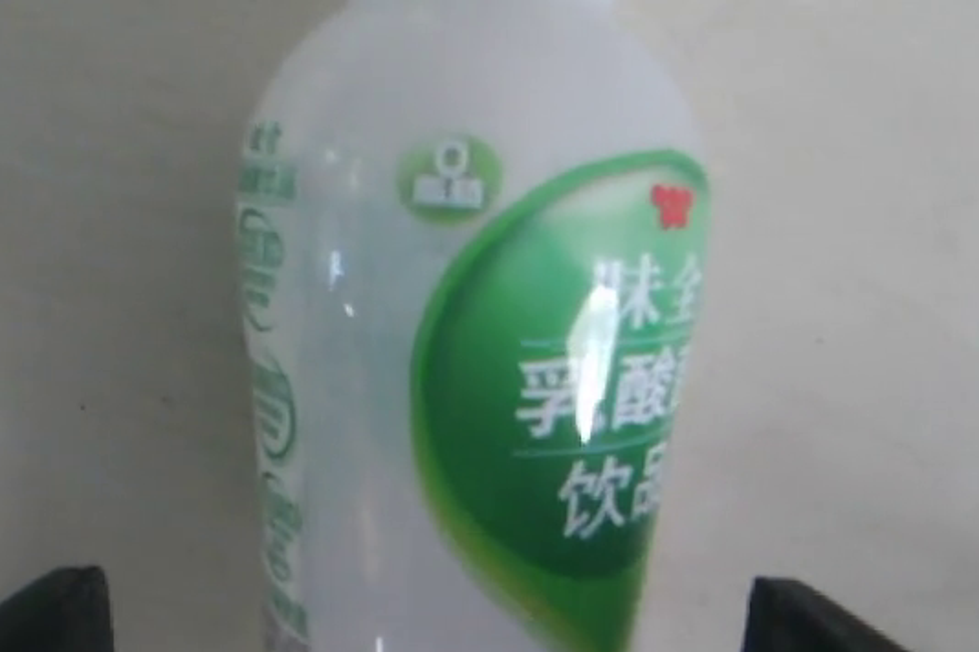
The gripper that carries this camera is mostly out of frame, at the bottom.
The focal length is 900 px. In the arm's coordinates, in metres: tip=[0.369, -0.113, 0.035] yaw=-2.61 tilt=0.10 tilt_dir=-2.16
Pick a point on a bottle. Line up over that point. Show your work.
Bottle: pixel (451, 460)
Spot straight below the gripper: (441, 639)
Gap right in the picture ≈ 0.000 m
Gap up in the picture ≈ 0.028 m
Picture right, in the arm's axes = (cos(yaw), sin(yaw)) = (cos(-2.61), sin(-2.61)) = (-0.862, -0.507)
Picture up, in the arm's axes = (-sin(yaw), cos(yaw)) = (0.507, -0.862)
Move = gap right × picture right + gap up × picture up = 0.000 × (-0.862, -0.507) + 0.028 × (0.507, -0.862) = (0.014, -0.024) m
Target = tip + move = (0.369, -0.113) + (0.014, -0.024) = (0.383, -0.137) m
Distance to move = √(0.014² + (-0.024)²) = 0.028 m
Lined up already (within 0.02 m)? 0.028 ≥ 0.02, so no
